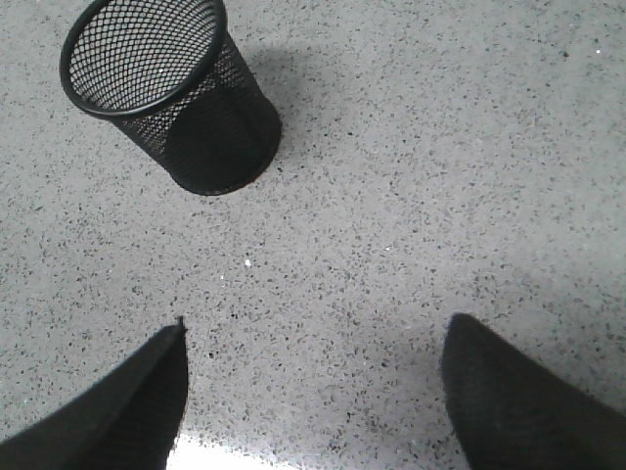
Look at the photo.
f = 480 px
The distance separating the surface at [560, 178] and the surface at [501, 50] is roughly 0.09 metres.
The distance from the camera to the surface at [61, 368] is 0.29 metres.
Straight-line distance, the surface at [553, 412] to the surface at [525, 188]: 0.21 metres.
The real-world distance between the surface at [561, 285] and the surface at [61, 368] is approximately 0.28 metres.
